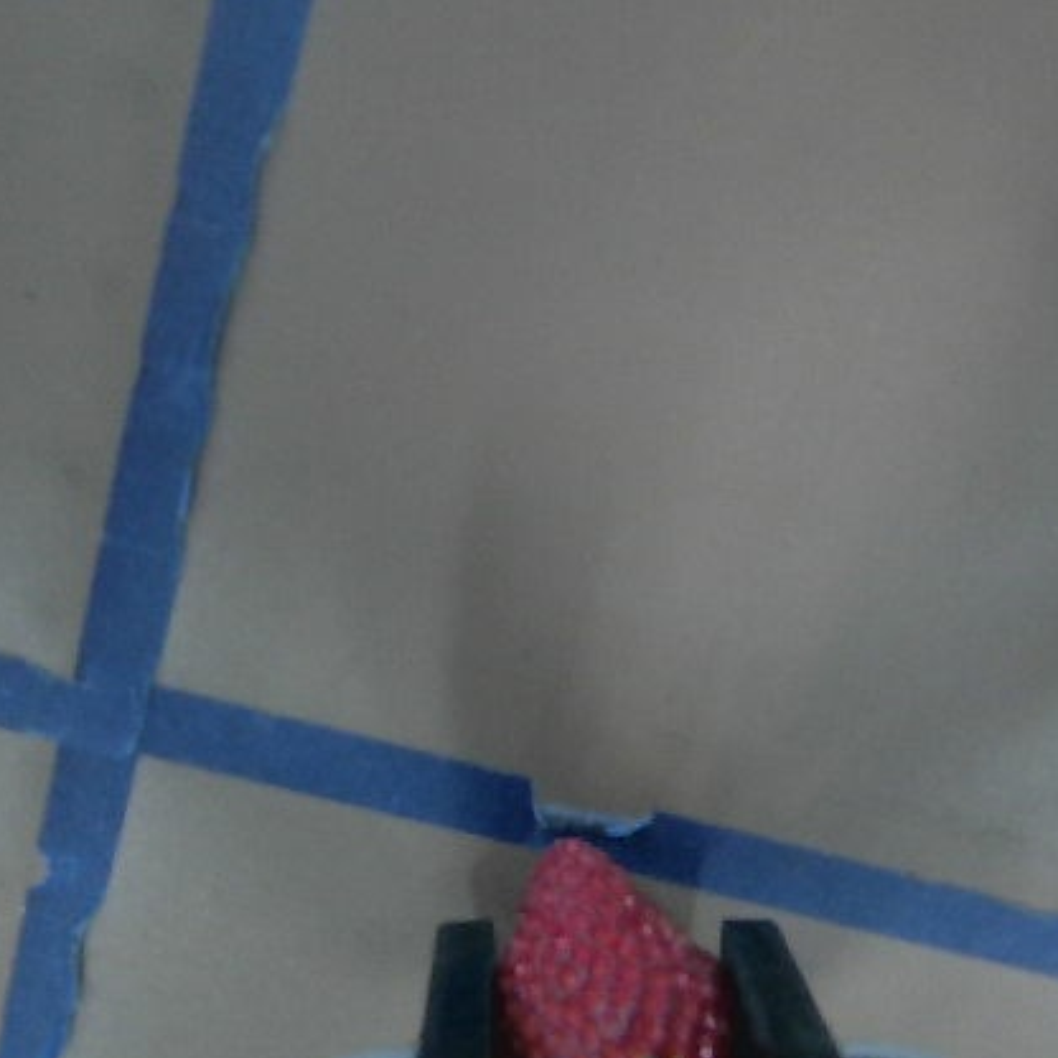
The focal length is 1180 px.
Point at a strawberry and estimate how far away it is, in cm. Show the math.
Pixel: (611, 1000)
Opposite edges: (499, 1007), (731, 1007)
Span in pixels = 731 - 499 = 232 px
Real span: about 2.7 cm
Distance = focal length * real span / span in pixels = 1180 * 2.7 / 232 = 13.7 cm
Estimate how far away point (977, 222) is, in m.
0.133
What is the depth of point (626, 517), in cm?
14.2
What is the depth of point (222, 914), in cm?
15.6
